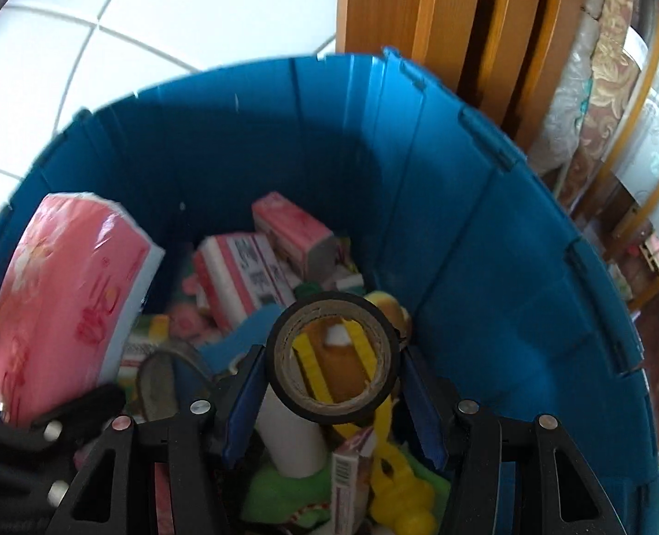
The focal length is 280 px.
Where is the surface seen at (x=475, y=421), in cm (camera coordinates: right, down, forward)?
(4.2, 4.4, 6.5)

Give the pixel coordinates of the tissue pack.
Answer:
(68, 304)

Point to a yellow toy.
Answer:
[399,502]

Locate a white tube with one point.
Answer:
(294, 441)

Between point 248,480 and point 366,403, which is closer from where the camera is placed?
point 366,403

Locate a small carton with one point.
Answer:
[352, 483]

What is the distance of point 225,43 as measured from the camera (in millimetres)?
337

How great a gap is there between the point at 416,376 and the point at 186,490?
3.29 inches

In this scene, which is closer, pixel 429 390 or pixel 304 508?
pixel 429 390

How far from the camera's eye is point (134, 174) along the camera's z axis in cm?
28.6

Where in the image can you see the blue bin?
(469, 258)

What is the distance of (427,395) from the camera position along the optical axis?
0.276ft

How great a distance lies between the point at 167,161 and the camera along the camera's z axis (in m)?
0.316

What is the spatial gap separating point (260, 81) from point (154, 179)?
0.188m

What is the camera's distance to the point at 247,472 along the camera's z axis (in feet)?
0.585

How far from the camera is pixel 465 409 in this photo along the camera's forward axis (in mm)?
72

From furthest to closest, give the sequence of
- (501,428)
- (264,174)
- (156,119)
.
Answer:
1. (264,174)
2. (156,119)
3. (501,428)

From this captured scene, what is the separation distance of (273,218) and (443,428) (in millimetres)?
323

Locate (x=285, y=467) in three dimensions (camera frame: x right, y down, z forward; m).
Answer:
(-0.034, 0.151, 0.174)

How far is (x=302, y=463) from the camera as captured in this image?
171mm

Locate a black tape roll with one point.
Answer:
(334,359)

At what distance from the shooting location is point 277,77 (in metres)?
0.275

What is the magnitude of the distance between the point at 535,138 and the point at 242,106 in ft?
1.745
